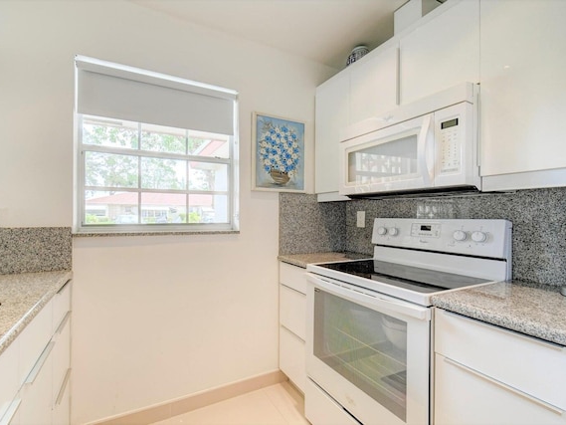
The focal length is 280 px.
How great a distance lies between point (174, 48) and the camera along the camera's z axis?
176cm

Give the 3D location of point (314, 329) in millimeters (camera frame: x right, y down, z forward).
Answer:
(183, 684, 1633)

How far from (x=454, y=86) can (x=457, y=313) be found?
0.97 metres

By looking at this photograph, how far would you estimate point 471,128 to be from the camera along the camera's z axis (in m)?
1.21

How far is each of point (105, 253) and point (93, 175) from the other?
467 mm

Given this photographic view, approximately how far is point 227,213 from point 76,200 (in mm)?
898

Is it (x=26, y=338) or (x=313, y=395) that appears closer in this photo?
(x=26, y=338)

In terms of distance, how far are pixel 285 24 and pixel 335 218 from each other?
145 cm

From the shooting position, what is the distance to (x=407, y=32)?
60.2 inches

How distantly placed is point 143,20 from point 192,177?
3.22 ft

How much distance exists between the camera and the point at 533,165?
1.09 meters

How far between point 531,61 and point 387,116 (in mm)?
578

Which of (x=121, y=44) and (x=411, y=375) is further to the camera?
(x=121, y=44)

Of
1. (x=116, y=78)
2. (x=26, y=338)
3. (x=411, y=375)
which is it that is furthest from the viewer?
(x=116, y=78)

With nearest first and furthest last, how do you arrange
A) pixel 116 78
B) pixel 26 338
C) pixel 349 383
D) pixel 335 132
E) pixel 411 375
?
pixel 26 338
pixel 411 375
pixel 349 383
pixel 116 78
pixel 335 132

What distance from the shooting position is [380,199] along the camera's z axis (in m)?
2.01

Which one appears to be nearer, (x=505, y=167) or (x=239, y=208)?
(x=505, y=167)

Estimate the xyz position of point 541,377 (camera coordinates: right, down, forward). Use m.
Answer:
(0.72, 0.46, 0.80)

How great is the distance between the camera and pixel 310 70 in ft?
7.40

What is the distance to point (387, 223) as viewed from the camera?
1.92 m

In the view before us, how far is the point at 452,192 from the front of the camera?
144 cm

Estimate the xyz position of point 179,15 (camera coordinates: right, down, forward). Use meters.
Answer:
(-0.66, -1.24, 1.74)

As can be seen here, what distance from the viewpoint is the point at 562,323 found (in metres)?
0.80
